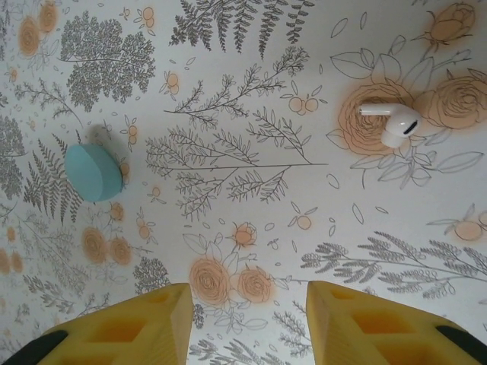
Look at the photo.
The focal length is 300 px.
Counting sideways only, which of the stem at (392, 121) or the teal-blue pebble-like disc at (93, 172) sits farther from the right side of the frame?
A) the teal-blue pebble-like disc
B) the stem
A
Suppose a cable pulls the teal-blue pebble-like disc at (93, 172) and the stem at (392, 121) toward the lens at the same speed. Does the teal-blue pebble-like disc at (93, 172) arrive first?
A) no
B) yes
A
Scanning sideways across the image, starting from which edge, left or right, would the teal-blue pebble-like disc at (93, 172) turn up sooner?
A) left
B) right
A
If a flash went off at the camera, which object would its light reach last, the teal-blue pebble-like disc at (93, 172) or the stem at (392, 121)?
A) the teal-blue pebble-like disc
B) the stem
A
